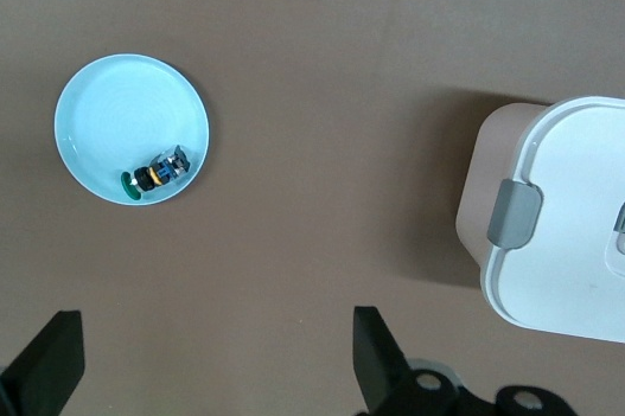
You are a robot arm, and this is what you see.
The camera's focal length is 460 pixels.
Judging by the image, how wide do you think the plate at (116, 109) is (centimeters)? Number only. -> 18.6
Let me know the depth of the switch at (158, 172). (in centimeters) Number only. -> 54.8
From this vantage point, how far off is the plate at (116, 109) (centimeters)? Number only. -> 56.0
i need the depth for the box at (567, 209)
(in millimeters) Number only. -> 417
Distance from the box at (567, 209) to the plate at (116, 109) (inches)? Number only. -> 19.1
